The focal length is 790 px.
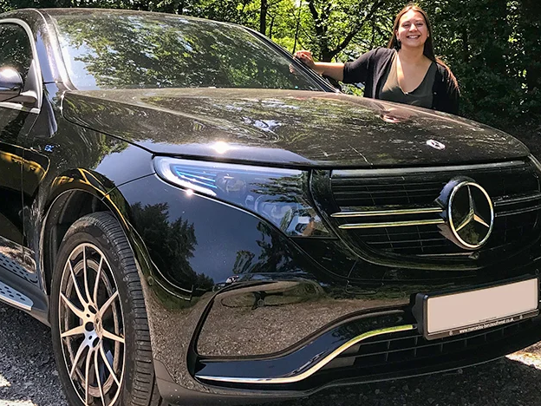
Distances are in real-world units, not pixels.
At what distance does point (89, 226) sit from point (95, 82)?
2.95ft

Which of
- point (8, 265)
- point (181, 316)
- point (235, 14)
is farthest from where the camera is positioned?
point (235, 14)

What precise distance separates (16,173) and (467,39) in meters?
10.1

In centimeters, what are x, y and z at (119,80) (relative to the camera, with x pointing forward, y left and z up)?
(330, 64, 51)

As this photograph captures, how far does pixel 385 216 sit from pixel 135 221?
74 centimetres

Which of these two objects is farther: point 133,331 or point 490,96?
point 490,96

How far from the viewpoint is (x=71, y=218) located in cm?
275

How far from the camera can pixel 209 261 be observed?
220 centimetres

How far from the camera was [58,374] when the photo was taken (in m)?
2.89

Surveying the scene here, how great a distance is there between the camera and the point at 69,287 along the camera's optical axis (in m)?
2.71

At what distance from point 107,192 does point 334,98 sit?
52.7 inches

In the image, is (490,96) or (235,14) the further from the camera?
(235,14)

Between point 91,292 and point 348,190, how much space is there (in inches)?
36.3

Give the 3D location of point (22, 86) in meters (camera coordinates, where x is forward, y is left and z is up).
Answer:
(3.22, 1.02, 0.48)

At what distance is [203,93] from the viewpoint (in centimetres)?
321

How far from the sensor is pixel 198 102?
2960 millimetres

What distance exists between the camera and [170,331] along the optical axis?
7.37 ft

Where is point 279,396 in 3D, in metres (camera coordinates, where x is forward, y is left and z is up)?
(2.23, -0.03, -0.55)

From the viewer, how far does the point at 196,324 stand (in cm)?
222

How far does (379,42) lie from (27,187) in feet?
48.0

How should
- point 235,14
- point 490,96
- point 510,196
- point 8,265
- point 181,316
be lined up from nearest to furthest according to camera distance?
point 181,316 → point 510,196 → point 8,265 → point 490,96 → point 235,14

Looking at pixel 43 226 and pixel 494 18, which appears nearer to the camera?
pixel 43 226

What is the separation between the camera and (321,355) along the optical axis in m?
2.24
